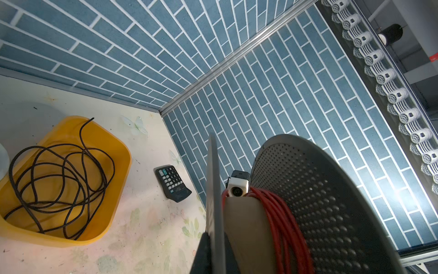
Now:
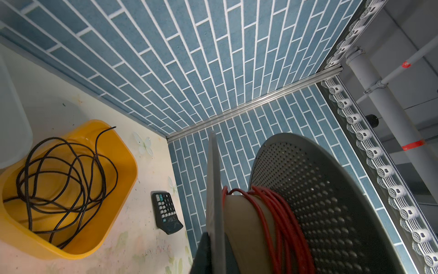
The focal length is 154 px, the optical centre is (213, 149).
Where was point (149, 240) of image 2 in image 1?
[161, 210]
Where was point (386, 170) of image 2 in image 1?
[398, 95]
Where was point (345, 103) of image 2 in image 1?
[352, 21]
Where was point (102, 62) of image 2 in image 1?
[56, 49]
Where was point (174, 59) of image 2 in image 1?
[133, 22]
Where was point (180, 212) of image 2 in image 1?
[187, 180]
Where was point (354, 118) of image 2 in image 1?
[363, 39]
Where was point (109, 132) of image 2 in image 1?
[89, 125]
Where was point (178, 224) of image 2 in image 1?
[187, 191]
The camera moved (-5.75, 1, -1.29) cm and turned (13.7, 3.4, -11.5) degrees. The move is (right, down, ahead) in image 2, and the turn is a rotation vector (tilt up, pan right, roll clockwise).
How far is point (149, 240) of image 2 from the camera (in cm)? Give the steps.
Match in image 1: (161, 210)
Lens distortion: small, but non-square pixels can throw off triangulation
Estimated depth: about 46.9 cm
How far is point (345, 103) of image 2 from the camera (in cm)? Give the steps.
Match in image 1: (352, 21)
Lens distortion: small, but non-square pixels can throw off triangulation
Estimated depth: about 73.3 cm
